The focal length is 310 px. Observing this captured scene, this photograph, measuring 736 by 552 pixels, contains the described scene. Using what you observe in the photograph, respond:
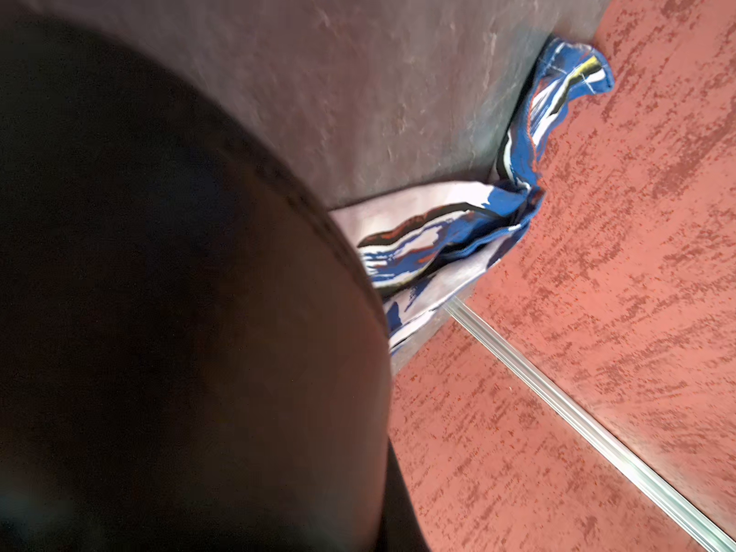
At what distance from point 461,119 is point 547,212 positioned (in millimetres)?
303

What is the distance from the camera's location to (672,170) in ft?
0.972

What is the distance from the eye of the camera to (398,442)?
689 millimetres

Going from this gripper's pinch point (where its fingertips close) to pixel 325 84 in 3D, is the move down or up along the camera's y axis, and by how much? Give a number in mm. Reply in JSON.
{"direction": "up", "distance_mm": 114}

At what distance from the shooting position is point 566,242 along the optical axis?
0.439 meters

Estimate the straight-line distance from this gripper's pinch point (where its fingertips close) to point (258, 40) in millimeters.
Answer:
116

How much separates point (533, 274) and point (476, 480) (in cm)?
42.4

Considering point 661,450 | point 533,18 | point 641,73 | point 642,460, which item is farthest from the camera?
point 642,460

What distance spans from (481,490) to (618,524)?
258 mm

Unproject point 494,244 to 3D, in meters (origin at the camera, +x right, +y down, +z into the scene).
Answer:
(0.120, -0.028, 0.296)

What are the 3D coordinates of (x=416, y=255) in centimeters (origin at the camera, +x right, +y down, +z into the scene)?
(3.9, -1.5, 25.0)

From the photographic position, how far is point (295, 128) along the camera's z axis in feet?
0.371

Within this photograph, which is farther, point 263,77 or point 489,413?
point 489,413

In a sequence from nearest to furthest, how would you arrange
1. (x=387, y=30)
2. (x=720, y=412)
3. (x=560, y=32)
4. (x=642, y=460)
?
1. (x=387, y=30)
2. (x=560, y=32)
3. (x=720, y=412)
4. (x=642, y=460)

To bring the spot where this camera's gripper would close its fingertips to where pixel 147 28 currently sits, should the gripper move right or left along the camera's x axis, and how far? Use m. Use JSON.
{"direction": "left", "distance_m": 0.048}

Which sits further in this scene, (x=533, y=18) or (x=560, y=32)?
(x=560, y=32)

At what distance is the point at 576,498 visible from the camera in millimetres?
631

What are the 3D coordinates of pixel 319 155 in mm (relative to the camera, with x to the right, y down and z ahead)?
(-21, -47, 129)

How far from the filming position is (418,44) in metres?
0.131

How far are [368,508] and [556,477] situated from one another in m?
0.781

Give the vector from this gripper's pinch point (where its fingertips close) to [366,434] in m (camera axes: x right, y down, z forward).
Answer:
(0.001, -0.016, -0.024)

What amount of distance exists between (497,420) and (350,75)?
753 millimetres

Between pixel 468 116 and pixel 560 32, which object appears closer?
pixel 468 116

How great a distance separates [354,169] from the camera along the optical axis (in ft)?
0.498

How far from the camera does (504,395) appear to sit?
720mm

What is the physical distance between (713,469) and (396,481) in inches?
27.96

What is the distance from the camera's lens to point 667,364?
433mm
